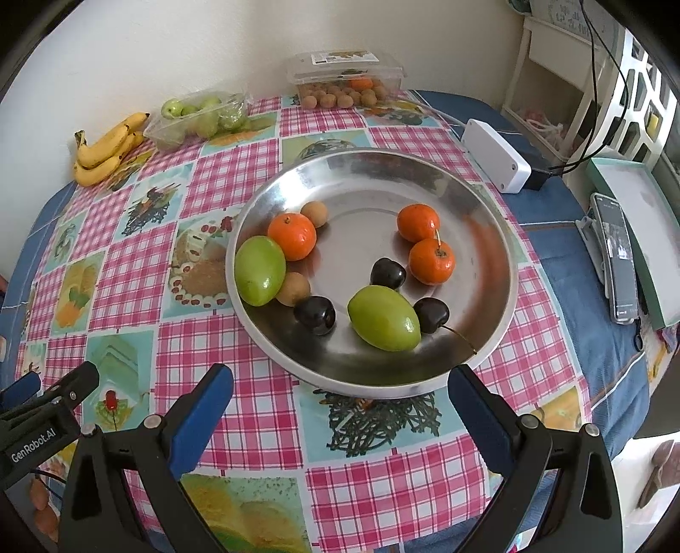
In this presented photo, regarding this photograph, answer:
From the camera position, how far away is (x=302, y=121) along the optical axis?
328 millimetres

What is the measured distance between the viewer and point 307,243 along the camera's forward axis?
0.663 feet

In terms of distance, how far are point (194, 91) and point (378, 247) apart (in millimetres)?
494

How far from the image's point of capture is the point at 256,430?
0.159 m

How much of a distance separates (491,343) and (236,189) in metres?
0.292

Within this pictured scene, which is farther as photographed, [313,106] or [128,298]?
[313,106]

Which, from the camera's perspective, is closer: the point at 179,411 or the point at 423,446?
the point at 179,411

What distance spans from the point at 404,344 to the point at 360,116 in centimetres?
34.4

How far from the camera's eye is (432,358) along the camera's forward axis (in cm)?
16.9

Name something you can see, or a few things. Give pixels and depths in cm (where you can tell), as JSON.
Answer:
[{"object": "white box", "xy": [495, 155], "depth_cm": 24.9}, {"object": "phone", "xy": [619, 260]}, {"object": "metal plate", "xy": [489, 238], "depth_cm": 20.1}]

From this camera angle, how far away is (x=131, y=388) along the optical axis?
6.56 inches

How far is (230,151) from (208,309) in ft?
0.781

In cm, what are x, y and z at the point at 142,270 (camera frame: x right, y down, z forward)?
(-21.3, -2.4, 22.4)

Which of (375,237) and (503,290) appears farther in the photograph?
(375,237)

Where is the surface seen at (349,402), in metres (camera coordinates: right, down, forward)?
(0.007, 0.075, 0.168)

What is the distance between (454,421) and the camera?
0.511 feet

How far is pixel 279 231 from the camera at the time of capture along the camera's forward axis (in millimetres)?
195

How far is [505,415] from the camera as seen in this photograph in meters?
0.065
